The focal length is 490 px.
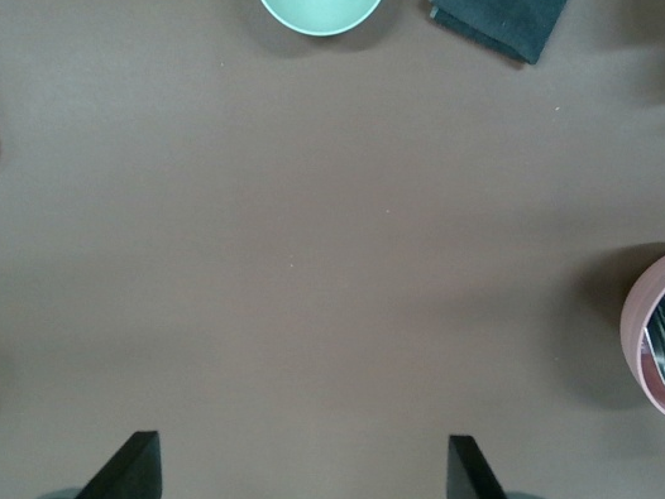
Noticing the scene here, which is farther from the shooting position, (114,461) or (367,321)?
(367,321)

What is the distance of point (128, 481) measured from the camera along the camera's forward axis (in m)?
0.13

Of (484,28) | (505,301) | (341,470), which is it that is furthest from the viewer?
(341,470)

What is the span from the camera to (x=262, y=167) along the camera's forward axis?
19.96 inches

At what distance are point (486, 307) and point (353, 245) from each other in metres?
0.16

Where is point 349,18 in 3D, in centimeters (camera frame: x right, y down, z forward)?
(1.6, -20.9, 44.8)

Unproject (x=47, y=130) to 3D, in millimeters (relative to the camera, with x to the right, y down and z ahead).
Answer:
(-288, -120, 500)

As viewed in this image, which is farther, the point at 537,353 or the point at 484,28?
the point at 537,353

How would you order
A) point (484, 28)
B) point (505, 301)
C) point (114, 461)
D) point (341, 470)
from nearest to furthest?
point (114, 461), point (484, 28), point (505, 301), point (341, 470)

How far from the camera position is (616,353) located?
0.55 m

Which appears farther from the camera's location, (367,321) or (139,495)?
(367,321)

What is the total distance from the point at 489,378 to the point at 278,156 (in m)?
0.35

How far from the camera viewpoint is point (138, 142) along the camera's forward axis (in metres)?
0.50

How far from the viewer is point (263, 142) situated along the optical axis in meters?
0.50

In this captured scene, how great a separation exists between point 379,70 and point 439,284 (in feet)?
0.76

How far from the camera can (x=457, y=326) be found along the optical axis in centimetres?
54.5

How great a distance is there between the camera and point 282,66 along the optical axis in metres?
0.48

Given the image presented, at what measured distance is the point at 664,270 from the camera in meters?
0.47

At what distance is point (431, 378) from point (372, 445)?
0.368 feet

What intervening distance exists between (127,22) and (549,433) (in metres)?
0.64

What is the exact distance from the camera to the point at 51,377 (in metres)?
0.56

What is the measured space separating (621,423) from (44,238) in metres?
0.69

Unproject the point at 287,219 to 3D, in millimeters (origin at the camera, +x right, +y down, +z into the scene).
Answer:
(-47, -32, 519)
